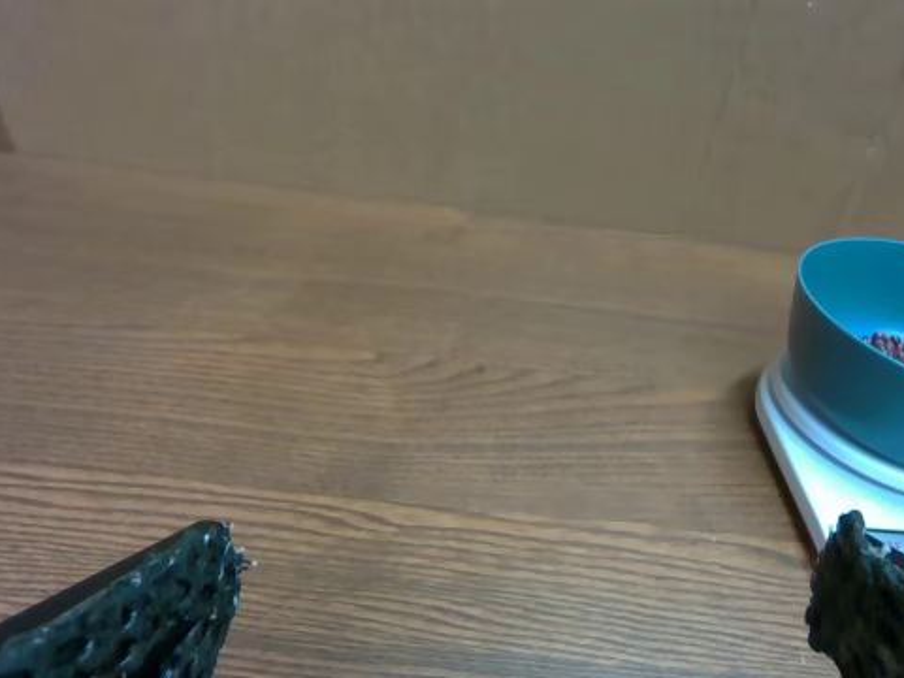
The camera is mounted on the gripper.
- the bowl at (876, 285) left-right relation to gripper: right
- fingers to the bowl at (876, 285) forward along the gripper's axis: 30.0 centimeters
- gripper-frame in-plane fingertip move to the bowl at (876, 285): 22.0 centimeters to the right and 7.0 centimeters down
